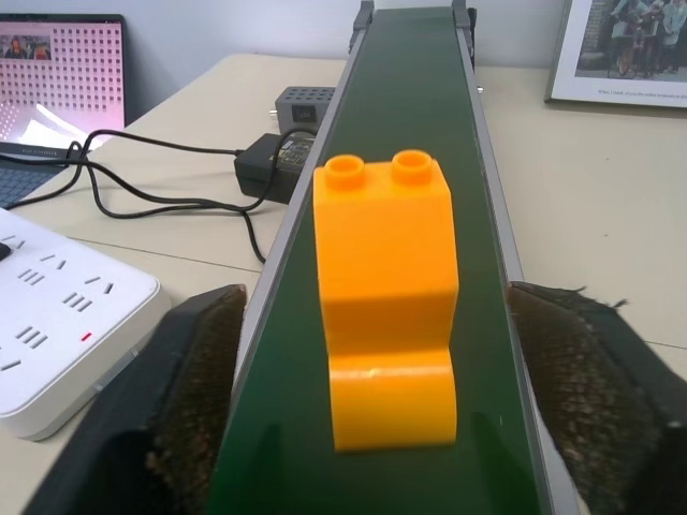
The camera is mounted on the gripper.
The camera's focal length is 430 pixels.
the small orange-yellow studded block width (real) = 2.9 cm
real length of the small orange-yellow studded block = 7.1 cm
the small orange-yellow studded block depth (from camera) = 9.2 cm
